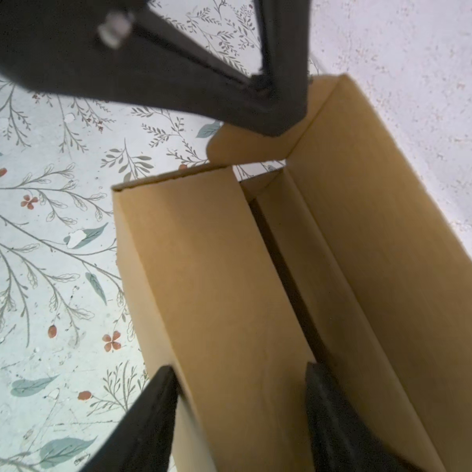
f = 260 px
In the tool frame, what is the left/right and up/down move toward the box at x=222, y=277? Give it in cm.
Correction is 0.8 centimetres to the left and 2.9 centimetres up.
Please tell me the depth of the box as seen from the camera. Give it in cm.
10.0 centimetres, roughly.
